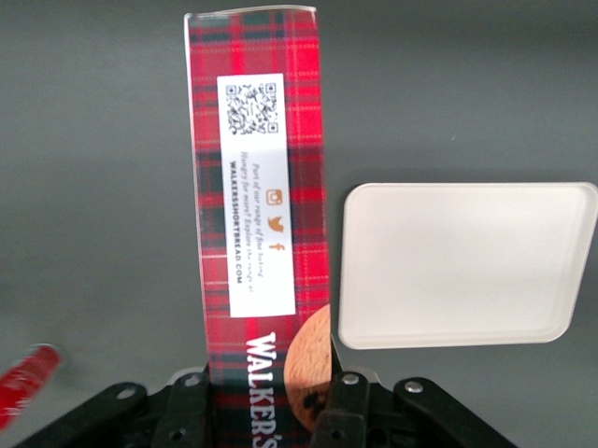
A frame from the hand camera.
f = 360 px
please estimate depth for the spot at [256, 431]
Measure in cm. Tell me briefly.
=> Seen from the camera, the spot at [256, 431] lies at a depth of 10.8 centimeters.
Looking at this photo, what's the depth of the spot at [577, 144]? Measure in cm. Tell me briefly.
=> The camera sees the spot at [577, 144] at a depth of 51.0 centimeters.
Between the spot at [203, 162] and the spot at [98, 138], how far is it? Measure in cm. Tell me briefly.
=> The distance of the spot at [98, 138] from the spot at [203, 162] is about 44.4 centimeters.
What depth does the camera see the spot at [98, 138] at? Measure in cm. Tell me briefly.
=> Along the camera's viewing axis, the spot at [98, 138] is 46.6 centimeters out.
